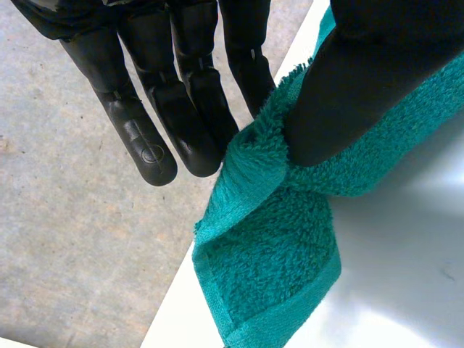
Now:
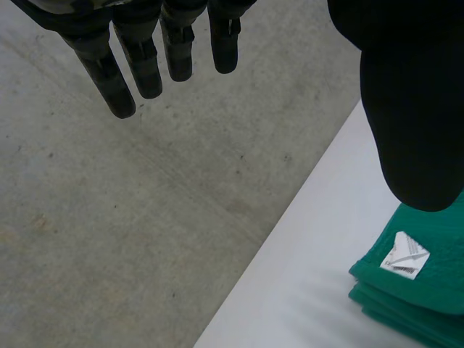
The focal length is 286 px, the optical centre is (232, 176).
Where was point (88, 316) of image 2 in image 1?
[82, 229]
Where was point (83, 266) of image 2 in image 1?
[63, 182]
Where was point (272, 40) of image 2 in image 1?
out of view
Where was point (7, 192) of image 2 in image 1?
out of view
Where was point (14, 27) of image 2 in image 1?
out of view
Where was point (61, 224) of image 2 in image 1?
[27, 143]
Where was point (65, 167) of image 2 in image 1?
[11, 79]
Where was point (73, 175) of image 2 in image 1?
[24, 88]
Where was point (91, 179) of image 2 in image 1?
[46, 90]
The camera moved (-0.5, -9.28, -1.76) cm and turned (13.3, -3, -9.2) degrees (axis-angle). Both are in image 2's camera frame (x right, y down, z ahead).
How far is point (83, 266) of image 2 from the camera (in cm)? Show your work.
Match in image 1: (63, 182)
Lens distortion: small
With the camera's turn undone = (63, 182) rotated by (-13.3, 3, 9.2) degrees = (75, 222)
Shift in y = 222 − 266 = -44 px
Pixels from centre = 222 − 176 = 46 px
Depth = (focal length × move down − pixels from centre × move ahead) / shift = (286 × (-9.28) − 46 × (-1.76)) / (-44) = (-2654.08 − (-80.96)) / (-44) = -2573.12 / (-44) = 58.5 cm
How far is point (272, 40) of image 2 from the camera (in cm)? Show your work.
Match in image 1: out of view, so can't triangulate
Depth ≈ 77.6 cm
